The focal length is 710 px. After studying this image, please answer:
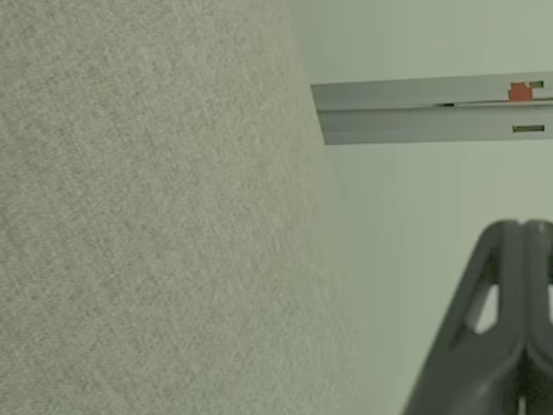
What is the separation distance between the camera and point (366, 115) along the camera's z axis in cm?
78.3

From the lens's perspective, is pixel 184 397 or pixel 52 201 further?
pixel 184 397

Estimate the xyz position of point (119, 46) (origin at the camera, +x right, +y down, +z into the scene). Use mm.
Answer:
(-50, -55, 260)

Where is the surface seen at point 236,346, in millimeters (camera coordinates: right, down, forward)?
(-16, 60, 323)

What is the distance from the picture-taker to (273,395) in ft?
1.168

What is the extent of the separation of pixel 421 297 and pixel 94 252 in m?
0.697

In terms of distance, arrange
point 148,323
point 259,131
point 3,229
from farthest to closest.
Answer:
point 259,131 → point 148,323 → point 3,229

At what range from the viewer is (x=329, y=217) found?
45.1 cm

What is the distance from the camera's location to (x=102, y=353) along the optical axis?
0.246 meters

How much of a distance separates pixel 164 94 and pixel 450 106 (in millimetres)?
520

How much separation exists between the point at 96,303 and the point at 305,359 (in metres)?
0.176

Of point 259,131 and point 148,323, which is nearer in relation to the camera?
point 148,323

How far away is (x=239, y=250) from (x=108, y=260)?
87mm

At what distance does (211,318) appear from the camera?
306mm

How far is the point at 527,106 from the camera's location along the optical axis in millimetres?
714

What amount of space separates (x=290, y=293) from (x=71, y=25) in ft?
0.617

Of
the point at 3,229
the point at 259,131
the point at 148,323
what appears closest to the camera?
the point at 3,229

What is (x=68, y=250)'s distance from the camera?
0.234 m

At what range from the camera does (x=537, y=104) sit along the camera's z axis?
0.709 meters

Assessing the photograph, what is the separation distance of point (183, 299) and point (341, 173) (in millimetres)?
560

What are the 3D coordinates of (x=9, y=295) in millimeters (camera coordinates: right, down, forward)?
(-68, 23, 214)

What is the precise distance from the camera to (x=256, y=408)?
338 millimetres
